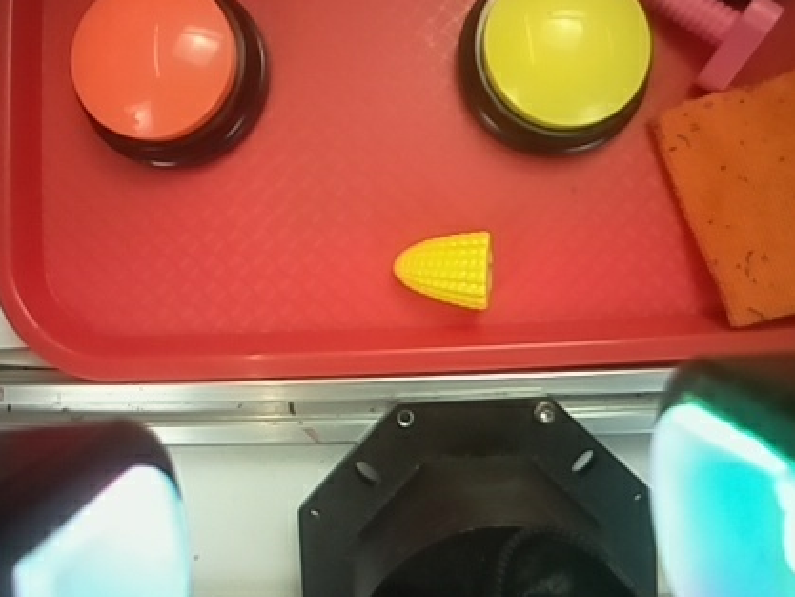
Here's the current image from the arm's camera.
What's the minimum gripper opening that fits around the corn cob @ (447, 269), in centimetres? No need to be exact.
Something like 3 centimetres.
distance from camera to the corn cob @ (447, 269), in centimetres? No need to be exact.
Looks like 27 centimetres.
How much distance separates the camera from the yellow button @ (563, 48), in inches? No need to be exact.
It's roughly 10 inches from the lens.
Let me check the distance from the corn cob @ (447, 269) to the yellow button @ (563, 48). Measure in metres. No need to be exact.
They're about 0.10 metres apart.
